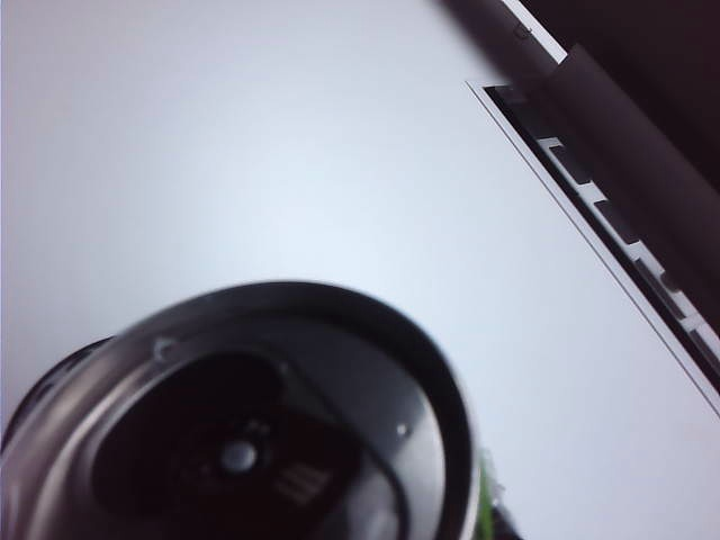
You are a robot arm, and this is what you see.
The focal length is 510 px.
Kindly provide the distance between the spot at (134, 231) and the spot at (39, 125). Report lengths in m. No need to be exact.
0.10 m
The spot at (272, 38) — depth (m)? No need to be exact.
0.46 m
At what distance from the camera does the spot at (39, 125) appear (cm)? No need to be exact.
33 cm
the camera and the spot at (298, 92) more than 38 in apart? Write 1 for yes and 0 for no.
0
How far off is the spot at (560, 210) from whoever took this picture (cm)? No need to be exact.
45 cm
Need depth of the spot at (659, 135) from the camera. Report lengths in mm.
471 mm
